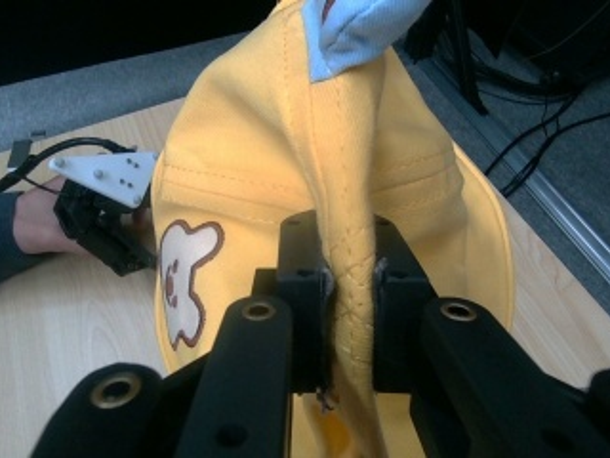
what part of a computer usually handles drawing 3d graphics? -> the gpu, or graphics card
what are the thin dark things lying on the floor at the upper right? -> black cables
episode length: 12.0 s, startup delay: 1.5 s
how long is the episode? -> 12.0 s
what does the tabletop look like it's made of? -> it looks like light wood or a wood-look laminate.
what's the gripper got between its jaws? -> it's pinching a yellow fabric hat.
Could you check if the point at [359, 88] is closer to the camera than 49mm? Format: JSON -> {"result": false}
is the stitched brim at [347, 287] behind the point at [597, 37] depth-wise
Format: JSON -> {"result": false}
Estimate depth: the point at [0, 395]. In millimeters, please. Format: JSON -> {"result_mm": 366}
